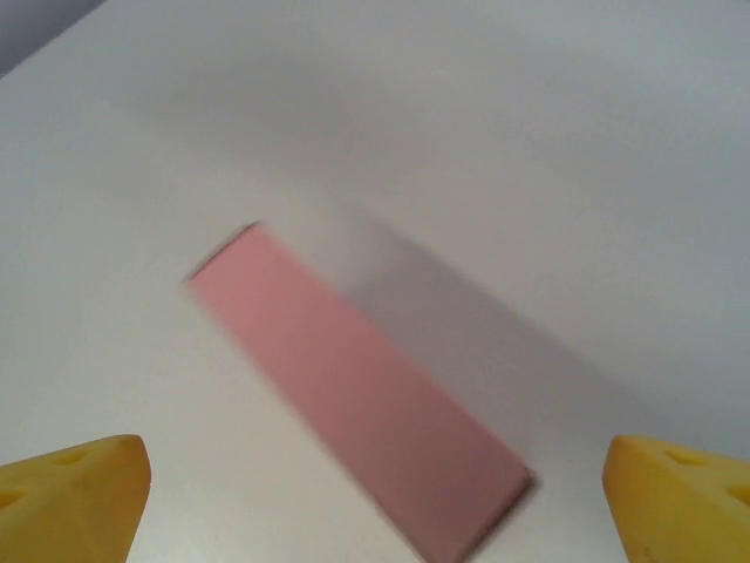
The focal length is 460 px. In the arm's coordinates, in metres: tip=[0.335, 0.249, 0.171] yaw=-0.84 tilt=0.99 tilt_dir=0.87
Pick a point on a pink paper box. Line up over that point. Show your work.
Pink paper box: pixel (438, 474)
Where the gripper would land: (424, 485)
Gap right in the picture ≈ 0.005 m
Gap up in the picture ≈ 0.004 m
Picture right, in the arm's axes = (cos(yaw), sin(yaw)) = (cos(-0.84), sin(-0.84)) = (0.667, -0.745)
Picture up, in the arm's axes = (-sin(yaw), cos(yaw)) = (0.745, 0.667)
Move = gap right × picture right + gap up × picture up = 0.005 × (0.667, -0.745) + 0.004 × (0.745, 0.667) = (0.006, -0.001) m
New position = tip + move = (0.335, 0.249) + (0.006, -0.001) = (0.341, 0.248) m
Length of the move = √(0.006² + (-0.001)²) = 0.006 m
Lined up before the move (within 0.02 m)? 0.006 < 0.02, so yes
